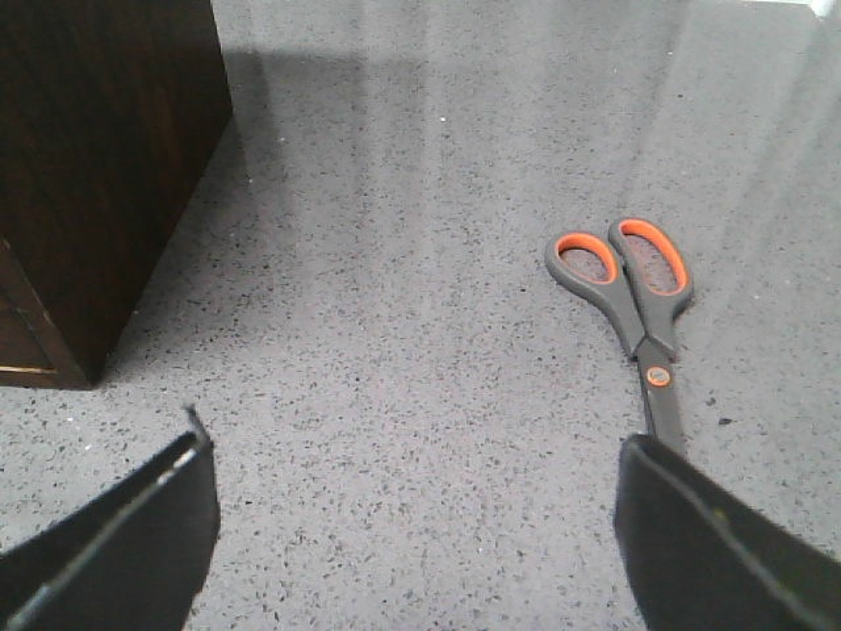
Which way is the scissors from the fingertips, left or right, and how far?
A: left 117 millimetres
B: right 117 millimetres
B
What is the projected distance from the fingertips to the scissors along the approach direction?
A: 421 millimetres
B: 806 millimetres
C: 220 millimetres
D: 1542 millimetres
C
